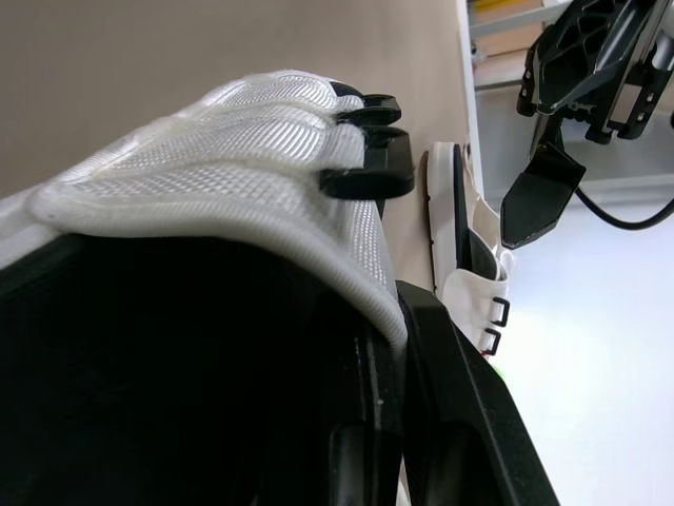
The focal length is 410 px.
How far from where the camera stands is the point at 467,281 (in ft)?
1.325

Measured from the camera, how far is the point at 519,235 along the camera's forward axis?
203mm

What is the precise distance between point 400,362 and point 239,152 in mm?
45

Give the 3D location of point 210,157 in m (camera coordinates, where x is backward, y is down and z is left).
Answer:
(-0.073, -0.017, 0.023)

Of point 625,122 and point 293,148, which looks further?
point 625,122

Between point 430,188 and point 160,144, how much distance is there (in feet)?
1.103

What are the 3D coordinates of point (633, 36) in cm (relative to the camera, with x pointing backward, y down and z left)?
(-16.1, -8.7, -11.7)

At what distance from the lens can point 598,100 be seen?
20.1 centimetres

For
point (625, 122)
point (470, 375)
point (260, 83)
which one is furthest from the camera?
point (625, 122)

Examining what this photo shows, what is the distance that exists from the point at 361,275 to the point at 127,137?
2.45 inches

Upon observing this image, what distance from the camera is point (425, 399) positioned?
58 millimetres

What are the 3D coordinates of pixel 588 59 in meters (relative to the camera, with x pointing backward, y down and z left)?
(-0.145, -0.070, -0.089)

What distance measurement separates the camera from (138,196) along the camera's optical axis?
65 millimetres

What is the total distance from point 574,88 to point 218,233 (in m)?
0.145

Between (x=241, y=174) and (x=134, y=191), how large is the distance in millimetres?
18

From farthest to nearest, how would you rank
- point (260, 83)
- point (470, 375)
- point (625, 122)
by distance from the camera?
point (625, 122) → point (260, 83) → point (470, 375)

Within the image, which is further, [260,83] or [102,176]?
[260,83]

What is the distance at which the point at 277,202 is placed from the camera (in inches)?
2.48

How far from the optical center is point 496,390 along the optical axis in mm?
62

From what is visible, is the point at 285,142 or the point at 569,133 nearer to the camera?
the point at 285,142

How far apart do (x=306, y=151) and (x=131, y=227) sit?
3.2 cm

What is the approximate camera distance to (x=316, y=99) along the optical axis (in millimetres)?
101

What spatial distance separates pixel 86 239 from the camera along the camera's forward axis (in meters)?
0.065
